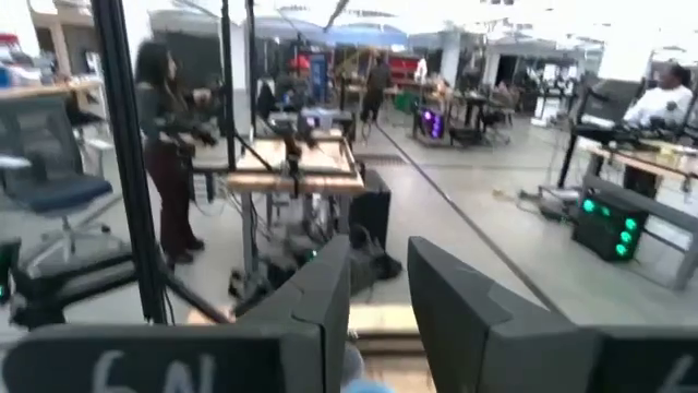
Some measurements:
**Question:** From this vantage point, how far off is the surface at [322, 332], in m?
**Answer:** 0.06

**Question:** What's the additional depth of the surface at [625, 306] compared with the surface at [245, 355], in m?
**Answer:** 2.36

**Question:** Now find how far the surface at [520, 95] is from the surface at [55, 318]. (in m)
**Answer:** 5.46

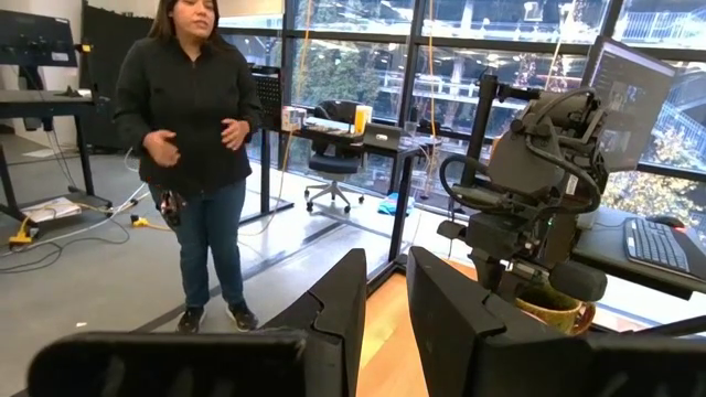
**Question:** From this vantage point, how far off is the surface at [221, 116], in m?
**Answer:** 1.44

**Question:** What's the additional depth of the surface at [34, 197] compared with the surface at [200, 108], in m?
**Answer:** 1.74

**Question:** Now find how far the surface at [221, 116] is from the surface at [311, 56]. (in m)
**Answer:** 2.76

